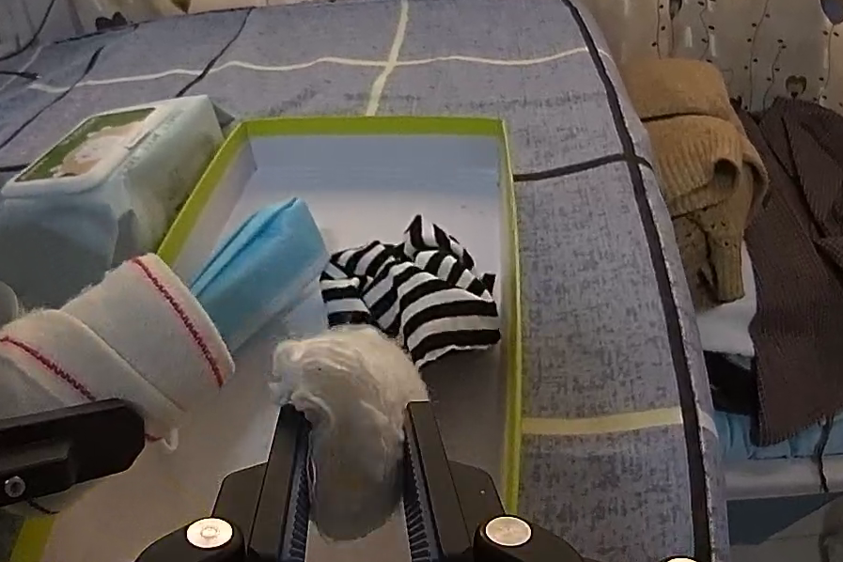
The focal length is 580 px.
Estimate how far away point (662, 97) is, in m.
0.476
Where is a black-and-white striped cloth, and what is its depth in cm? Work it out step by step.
Position in the image: (422, 288)
Edge pixels: (328, 317), (481, 273)
Apparent size = sqrt((481 - 328)^2 + (317 - 273)^2) = 159 px
True size ≈ 6.3 cm
Depth = focal length * true size / apparent size = 580 * 6.3 / 159 = 23.0 cm
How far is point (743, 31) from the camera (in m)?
0.562
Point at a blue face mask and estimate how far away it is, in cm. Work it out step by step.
Position in the image: (265, 266)
Edge pixels: (232, 232), (291, 306)
Apparent size = sqrt((291 - 232)^2 + (306 - 232)^2) = 95 px
True size ≈ 4.0 cm
Depth = focal length * true size / apparent size = 580 * 4.0 / 95 = 24.4 cm
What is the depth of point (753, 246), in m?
0.499
